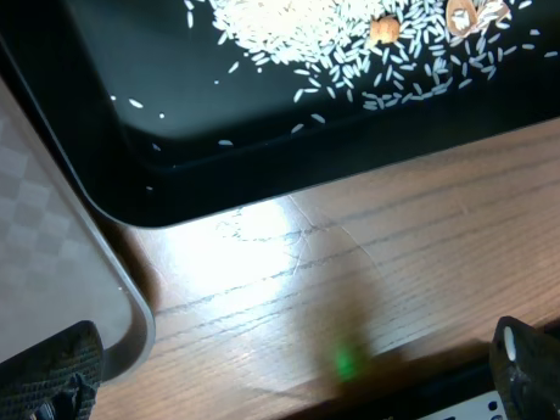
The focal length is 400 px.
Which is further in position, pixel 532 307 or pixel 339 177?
pixel 532 307

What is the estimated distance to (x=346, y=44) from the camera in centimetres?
17.5

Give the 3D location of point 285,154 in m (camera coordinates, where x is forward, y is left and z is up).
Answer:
(0.186, -0.003, 0.026)

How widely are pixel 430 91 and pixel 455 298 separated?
0.471ft

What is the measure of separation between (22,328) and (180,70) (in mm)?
174

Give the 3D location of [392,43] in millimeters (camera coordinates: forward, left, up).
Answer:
(177, -51, 76)

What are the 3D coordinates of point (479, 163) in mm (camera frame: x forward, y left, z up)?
(216, -110, 26)

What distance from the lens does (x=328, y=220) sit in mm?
220

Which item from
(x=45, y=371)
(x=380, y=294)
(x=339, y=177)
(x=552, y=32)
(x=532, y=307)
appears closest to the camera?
(x=45, y=371)

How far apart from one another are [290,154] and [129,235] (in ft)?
0.315

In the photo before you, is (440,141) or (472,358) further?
(472,358)

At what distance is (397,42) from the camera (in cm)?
17.7

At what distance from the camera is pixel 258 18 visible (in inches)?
6.53

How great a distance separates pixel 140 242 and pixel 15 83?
9.2 centimetres

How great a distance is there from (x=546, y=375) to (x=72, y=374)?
0.309 ft

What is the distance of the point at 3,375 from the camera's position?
6.9 cm

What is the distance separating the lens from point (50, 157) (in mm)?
184

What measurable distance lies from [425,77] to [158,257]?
0.543 ft

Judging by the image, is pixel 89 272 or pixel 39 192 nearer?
pixel 39 192

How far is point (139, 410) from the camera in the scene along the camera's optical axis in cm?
27.2

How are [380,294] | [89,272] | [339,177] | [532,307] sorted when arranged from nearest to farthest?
1. [339,177]
2. [89,272]
3. [380,294]
4. [532,307]

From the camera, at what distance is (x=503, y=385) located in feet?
0.275

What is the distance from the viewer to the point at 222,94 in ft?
0.592
